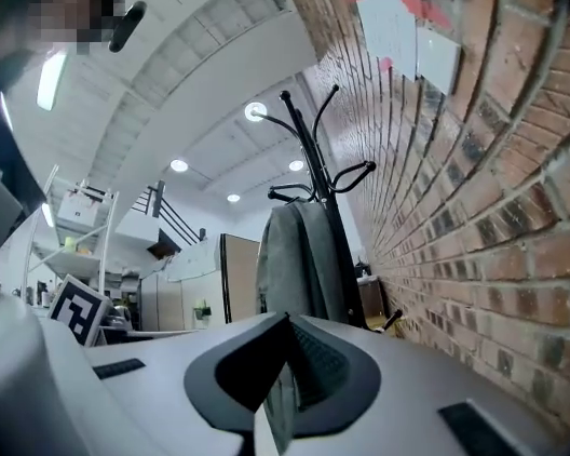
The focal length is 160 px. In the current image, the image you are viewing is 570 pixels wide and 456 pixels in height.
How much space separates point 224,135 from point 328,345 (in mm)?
4785

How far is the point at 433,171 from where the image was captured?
0.942 ft

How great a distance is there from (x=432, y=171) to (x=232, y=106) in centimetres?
137.9

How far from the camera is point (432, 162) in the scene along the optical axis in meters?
0.279

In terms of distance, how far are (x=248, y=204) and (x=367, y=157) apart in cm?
529.9

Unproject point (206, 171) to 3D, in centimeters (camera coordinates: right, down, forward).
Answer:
(-242.8, -176.4, 471.0)

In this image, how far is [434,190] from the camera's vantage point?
1.009ft

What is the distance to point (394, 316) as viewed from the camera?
314 millimetres

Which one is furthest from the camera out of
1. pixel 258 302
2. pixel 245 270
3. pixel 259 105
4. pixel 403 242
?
pixel 259 105

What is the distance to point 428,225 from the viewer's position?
0.387m

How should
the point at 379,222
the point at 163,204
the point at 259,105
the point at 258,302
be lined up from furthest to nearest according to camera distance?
1. the point at 163,204
2. the point at 259,105
3. the point at 379,222
4. the point at 258,302

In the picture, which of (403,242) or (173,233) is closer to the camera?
(403,242)

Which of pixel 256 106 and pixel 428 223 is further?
pixel 256 106

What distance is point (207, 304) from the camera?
5.152 ft

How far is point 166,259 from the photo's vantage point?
7.148 ft

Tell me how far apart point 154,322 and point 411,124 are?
3.555 meters

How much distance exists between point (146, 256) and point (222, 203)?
3.124 meters

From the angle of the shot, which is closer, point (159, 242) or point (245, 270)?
point (245, 270)

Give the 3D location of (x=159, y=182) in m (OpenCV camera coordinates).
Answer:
(-3.076, -1.137, 3.410)

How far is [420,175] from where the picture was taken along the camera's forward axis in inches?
13.95

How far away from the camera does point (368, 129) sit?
630 millimetres

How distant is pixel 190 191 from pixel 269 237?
17.817 feet

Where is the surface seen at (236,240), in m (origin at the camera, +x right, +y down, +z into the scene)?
(-0.543, 0.138, 1.810)
